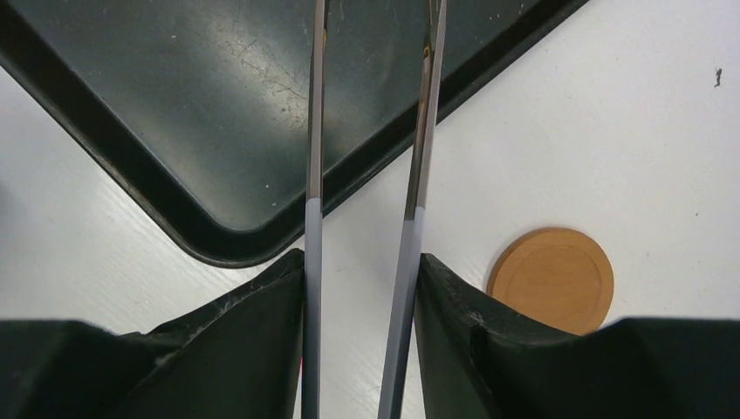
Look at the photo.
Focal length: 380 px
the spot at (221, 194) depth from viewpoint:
217 mm
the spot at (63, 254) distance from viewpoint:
211 mm
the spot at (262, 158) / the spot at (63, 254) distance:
125 mm
